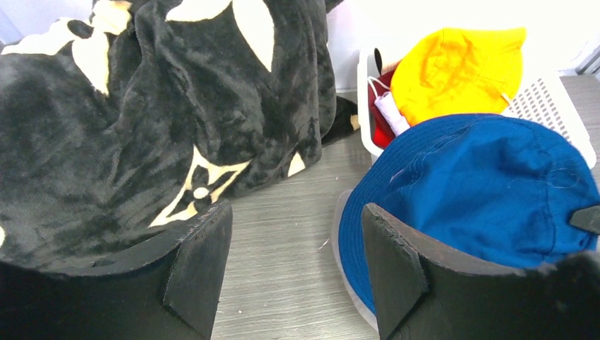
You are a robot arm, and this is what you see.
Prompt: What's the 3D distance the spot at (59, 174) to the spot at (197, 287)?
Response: 274mm

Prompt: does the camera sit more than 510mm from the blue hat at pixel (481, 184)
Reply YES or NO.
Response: NO

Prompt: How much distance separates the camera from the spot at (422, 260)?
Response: 78mm

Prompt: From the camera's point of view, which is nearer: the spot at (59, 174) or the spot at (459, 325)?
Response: the spot at (459, 325)

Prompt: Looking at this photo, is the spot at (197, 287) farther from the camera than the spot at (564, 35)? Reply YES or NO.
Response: NO

